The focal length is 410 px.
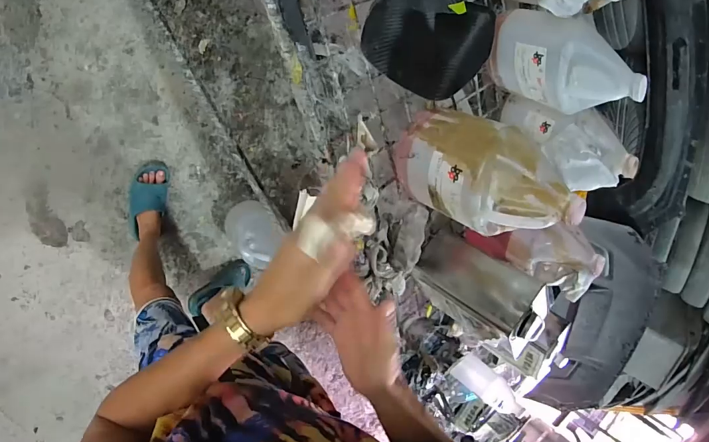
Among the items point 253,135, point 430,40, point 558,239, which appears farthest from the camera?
point 253,135

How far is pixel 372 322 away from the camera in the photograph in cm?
39.5

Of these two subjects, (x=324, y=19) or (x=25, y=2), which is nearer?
(x=324, y=19)

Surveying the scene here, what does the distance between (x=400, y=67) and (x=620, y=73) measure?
1.140 ft

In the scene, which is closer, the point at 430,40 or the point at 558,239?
the point at 430,40

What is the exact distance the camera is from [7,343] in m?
0.959

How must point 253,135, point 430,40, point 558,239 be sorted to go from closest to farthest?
1. point 430,40
2. point 558,239
3. point 253,135

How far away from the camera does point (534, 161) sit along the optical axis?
0.486 metres

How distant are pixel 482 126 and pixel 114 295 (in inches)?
46.48

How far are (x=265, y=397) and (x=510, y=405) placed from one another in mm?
771

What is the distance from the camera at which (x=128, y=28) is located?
87.7cm

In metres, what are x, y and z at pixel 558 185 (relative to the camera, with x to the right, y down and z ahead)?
(0.260, -0.033, 0.468)

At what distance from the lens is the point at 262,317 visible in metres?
0.341

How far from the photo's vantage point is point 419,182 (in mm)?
593

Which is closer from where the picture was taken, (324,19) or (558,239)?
(324,19)

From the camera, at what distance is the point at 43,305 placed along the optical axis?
3.318 ft

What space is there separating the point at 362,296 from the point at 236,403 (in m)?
0.169

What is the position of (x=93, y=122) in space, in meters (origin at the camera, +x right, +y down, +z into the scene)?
(-0.710, -0.257, 0.929)

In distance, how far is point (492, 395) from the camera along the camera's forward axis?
929 mm

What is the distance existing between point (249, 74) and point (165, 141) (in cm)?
32.5

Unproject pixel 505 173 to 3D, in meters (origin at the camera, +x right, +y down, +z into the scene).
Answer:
(0.194, -0.053, 0.494)

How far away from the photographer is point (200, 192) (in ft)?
3.922

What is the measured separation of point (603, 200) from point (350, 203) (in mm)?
1640
